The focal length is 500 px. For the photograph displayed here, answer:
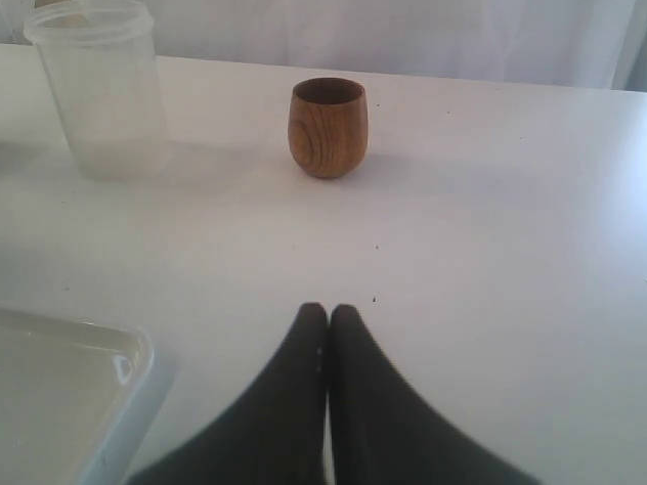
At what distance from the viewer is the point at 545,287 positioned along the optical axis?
0.384m

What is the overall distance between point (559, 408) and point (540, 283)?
0.358 ft

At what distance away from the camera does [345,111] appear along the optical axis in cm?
46.1

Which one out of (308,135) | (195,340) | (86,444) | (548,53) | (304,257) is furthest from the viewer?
(548,53)

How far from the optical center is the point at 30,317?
0.353 m

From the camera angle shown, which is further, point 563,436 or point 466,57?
point 466,57

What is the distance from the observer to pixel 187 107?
25.59 inches

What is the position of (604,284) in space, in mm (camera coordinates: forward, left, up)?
(386, -212, -32)

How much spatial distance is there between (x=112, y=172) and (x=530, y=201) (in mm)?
409

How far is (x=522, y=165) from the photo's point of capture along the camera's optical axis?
529 mm

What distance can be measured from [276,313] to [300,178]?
190mm

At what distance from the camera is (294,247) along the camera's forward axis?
0.423 metres

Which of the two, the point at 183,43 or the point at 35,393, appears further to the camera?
the point at 183,43

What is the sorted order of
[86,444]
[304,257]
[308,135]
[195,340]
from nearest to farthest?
[86,444] → [195,340] → [304,257] → [308,135]

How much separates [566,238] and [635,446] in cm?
18.8

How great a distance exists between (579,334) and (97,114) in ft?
1.436

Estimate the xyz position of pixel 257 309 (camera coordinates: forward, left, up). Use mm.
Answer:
(367, 48, -48)

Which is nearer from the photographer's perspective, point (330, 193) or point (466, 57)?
point (330, 193)

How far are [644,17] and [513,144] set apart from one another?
0.322m

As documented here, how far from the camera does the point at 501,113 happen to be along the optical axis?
633 mm

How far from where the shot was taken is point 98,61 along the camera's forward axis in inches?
17.30

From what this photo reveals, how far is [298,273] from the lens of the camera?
39.6cm

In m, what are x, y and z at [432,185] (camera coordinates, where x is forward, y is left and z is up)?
(0.496, -0.108, 0.056)
